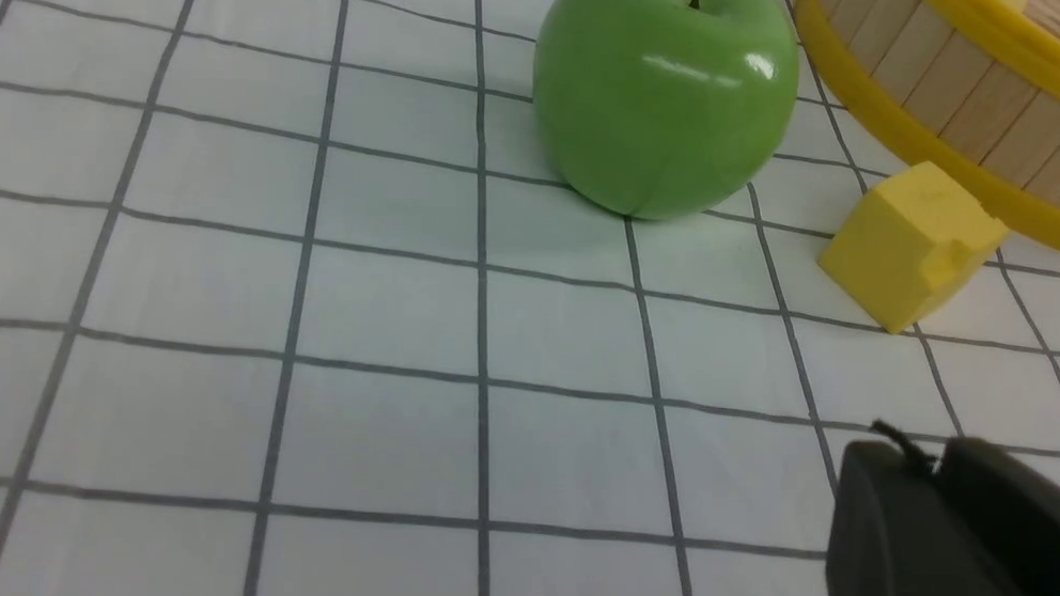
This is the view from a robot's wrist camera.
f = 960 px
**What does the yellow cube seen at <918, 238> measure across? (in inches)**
Best guess: 1.9 inches.

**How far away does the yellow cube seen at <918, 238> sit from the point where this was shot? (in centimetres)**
Roughly 28.6 centimetres.

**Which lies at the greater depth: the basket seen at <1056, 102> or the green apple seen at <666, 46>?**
Looks like the basket.

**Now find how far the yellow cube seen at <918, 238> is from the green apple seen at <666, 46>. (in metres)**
Somewhere around 0.096 metres.

